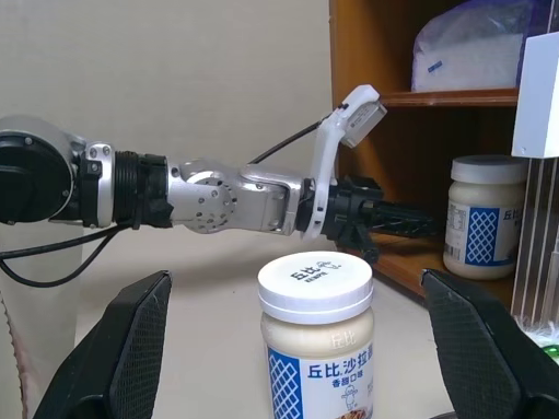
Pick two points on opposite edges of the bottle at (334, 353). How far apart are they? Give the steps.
Actual size ≈ 5.3 cm
Endpoints: (267, 356), (372, 352)
Size in the image = √((372 - 267)² + (356 - 352)²) = 105 px
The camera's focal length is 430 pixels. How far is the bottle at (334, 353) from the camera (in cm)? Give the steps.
Depth = focal length × actual size / size in the image = 430 × 5.3 / 105 = 21.7 cm
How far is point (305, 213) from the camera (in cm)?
37.0
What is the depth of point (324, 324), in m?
0.202
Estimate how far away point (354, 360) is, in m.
0.210
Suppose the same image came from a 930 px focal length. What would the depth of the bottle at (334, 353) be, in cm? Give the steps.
Depth = focal length × actual size / size in the image = 930 × 5.3 / 105 = 46.9 cm
